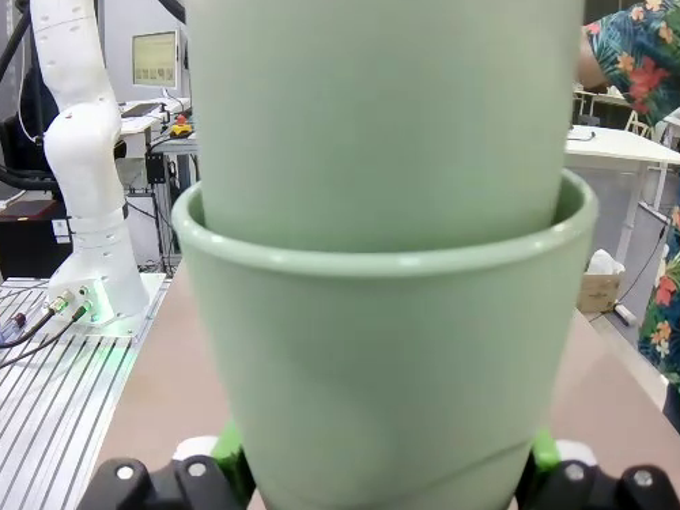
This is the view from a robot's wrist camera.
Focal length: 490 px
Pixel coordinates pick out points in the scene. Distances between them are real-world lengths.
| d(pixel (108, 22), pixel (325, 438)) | 571.0 centimeters |
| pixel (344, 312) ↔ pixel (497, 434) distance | 3.8 centimeters |
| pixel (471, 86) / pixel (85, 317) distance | 90.7 centimeters |
